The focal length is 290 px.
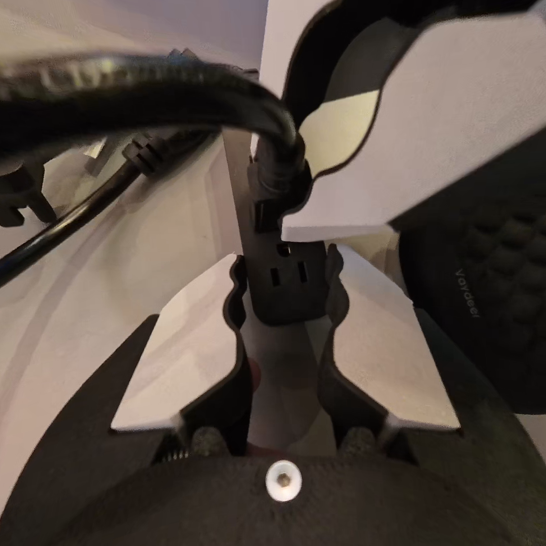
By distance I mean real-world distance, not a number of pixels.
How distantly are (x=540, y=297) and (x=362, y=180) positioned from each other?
12.7 centimetres

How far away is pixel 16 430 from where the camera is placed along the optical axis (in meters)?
0.139

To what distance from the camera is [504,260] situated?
137 millimetres

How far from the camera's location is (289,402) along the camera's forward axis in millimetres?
142

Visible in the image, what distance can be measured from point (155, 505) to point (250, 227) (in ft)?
0.349

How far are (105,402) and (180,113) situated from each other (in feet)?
0.203

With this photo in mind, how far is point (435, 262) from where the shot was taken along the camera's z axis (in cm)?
14.1

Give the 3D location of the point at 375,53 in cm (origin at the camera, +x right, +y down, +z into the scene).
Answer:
(3.3, -6.9, 9.1)

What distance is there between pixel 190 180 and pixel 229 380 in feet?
0.429

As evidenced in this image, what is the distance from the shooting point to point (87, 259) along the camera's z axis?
0.518 ft

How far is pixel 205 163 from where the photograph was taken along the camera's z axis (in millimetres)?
171

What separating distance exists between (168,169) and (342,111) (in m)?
0.111

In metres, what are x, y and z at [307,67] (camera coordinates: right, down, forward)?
(0.010, -0.057, 0.081)

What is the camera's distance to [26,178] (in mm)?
127

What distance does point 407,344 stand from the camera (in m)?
0.077

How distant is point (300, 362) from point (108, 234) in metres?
0.123

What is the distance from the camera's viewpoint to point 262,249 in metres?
0.133

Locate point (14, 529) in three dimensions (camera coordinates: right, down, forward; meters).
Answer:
(-0.042, 0.041, 0.048)
